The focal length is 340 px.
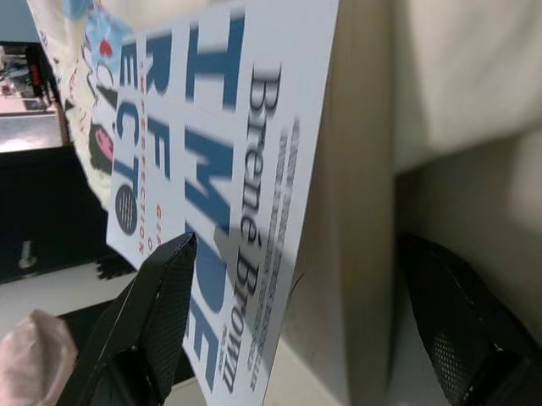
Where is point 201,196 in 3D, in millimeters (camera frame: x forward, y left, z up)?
(120, 25, 2)

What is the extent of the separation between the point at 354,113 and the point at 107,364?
0.069 meters

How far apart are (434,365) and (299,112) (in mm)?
68

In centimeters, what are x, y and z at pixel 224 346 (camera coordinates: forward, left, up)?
(12.1, 1.7, -5.1)

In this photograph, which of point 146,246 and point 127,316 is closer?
point 127,316

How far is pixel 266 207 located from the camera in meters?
0.088

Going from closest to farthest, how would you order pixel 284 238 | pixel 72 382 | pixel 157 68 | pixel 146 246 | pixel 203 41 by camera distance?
pixel 72 382 < pixel 284 238 < pixel 203 41 < pixel 157 68 < pixel 146 246

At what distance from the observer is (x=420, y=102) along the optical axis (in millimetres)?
71

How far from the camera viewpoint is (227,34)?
0.099 m

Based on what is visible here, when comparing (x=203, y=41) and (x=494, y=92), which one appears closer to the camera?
(x=494, y=92)

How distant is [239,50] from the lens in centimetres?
9.3

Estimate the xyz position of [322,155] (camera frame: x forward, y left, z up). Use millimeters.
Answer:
(79, -11, 11)

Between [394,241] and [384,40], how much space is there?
0.052 meters

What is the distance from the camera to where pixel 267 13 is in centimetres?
8.4

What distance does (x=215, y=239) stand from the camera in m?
0.113

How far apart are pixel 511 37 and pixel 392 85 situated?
2.1cm

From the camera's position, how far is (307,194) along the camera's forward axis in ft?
0.239

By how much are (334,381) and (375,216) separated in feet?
0.169

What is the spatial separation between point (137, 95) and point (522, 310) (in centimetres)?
18.5

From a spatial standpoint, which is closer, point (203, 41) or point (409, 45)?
point (409, 45)

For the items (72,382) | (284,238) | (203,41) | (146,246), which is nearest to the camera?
(72,382)

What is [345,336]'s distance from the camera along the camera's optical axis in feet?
0.301

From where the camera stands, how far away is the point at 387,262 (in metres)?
0.090
